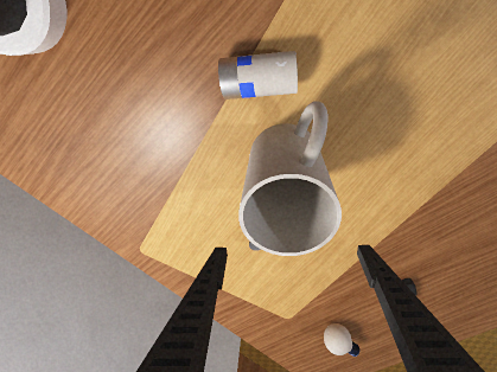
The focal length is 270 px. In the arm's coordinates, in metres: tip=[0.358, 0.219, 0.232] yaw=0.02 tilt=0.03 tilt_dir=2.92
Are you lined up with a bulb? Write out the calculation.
Bulb: pixel (339, 340)
Going straight down, the gripper lands at: (283, 139)
Error right in the picture ≈ 0.076 m
Error up in the picture ≈ -0.285 m
Picture right, in the arm's axes = (cos(yaw), sin(yaw)) = (cos(0.02), sin(0.02)) = (1.000, 0.020)
Picture up, in the arm's axes = (-sin(yaw), cos(yaw)) = (-0.020, 1.000)
Move = error right × picture right + error up × picture up = 0.076 × (1.000, 0.020) + (-0.285) × (-0.020, 1.000) = (0.082, -0.283) m
Target = tip + move = (0.358, 0.219) + (0.082, -0.283) = (0.440, -0.064) m
Length of the move = √(0.082² + (-0.283)²) = 0.295 m
Lined up (within 0.02 m)? 0.295 ≥ 0.02, so no
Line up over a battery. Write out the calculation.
Battery: pixel (259, 75)
Going straight down, the gripper lands at: (283, 139)
Error right in the picture ≈ -0.019 m
Error up in the picture ≈ 0.064 m
Picture right, in the arm's axes = (cos(yaw), sin(yaw)) = (cos(0.02), sin(0.02)) = (1.000, 0.020)
Picture up, in the arm's axes = (-sin(yaw), cos(yaw)) = (-0.020, 1.000)
Move = error right × picture right + error up × picture up = -0.019 × (1.000, 0.020) + 0.064 × (-0.020, 1.000) = (-0.020, 0.064) m
Target = tip + move = (0.358, 0.219) + (-0.020, 0.064) = (0.338, 0.283) m
Length of the move = √((-0.020)² + 0.064²) = 0.067 m
Lined up already (within 0.02 m)? 0.067 ≥ 0.02, so no
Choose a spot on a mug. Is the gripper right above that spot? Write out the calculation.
Mug: pixel (290, 201)
Going straight down, the gripper lands at: (283, 139)
Error right in the picture ≈ 0.006 m
Error up in the picture ≈ -0.052 m
Picture right, in the arm's axes = (cos(yaw), sin(yaw)) = (cos(0.02), sin(0.02)) = (1.000, 0.020)
Picture up, in the arm's axes = (-sin(yaw), cos(yaw)) = (-0.020, 1.000)
Move = error right × picture right + error up × picture up = 0.006 × (1.000, 0.020) + (-0.052) × (-0.020, 1.000) = (0.007, -0.052) m
Target = tip + move = (0.358, 0.219) + (0.007, -0.052) = (0.365, 0.167) m
Length of the move = √(0.007² + (-0.052)²) = 0.052 m
Lined up (within 0.02 m)? 0.052 ≥ 0.02, so no
